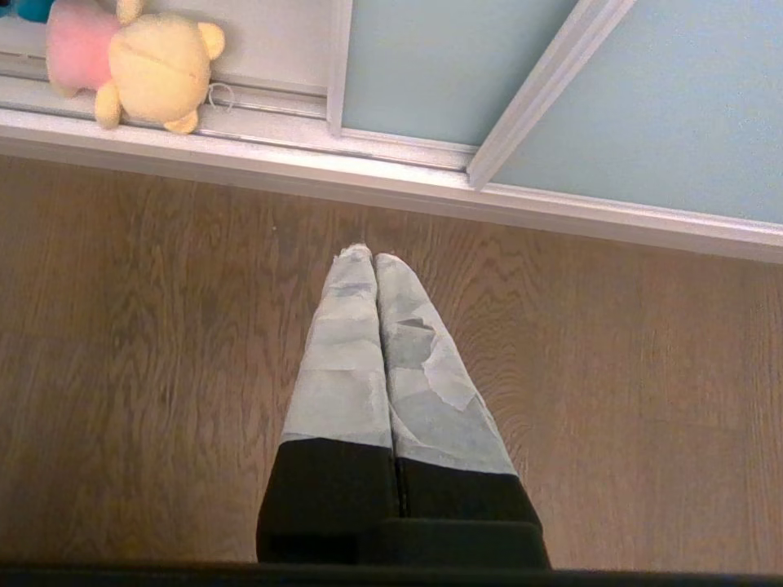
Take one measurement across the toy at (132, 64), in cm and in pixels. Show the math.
Physical size: about 16.5 cm
Endpoints: (46, 59), (210, 70)
Size in pixels = sqrt((210 - 46)^2 + (70 - 59)^2) = 164 px
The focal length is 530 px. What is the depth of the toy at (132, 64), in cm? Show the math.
Depth = focal length * physical size / size in pixels = 530 * 16.5 / 164 = 53.3 cm
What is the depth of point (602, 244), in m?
0.619
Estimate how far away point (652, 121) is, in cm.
40.8
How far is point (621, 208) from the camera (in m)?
0.550
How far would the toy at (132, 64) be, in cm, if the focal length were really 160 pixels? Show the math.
Depth = focal length * physical size / size in pixels = 160 * 16.5 / 164 = 16.1 cm
